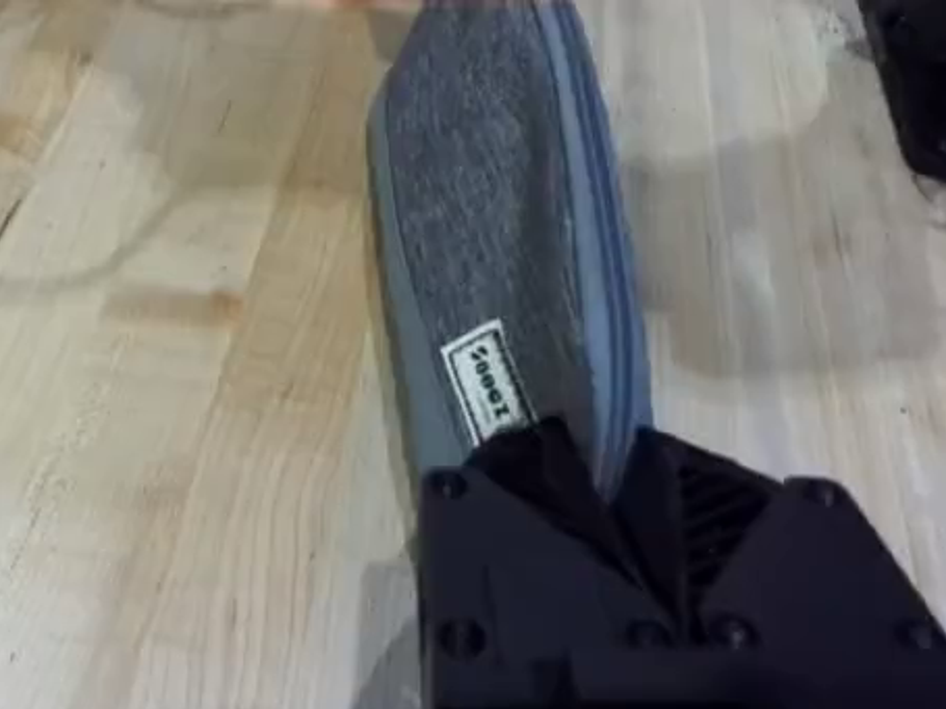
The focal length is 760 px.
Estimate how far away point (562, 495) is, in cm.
16.5
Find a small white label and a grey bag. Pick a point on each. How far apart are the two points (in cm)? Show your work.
Small white label: at (481, 366), depth ≈ 20.3 cm
Grey bag: at (518, 331), depth ≈ 19.9 cm
Offset in the image plane ≈ 1.3 cm
Depth offset = 20.3 - 19.9 = 0.4 cm
Straight-line distance = sqrt(offset in the image plane^2 + depth offset^2) = sqrt(1.3^2 + 0.4^2) = 1.4 cm
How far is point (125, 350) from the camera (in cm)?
25.7
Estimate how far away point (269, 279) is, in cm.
28.1
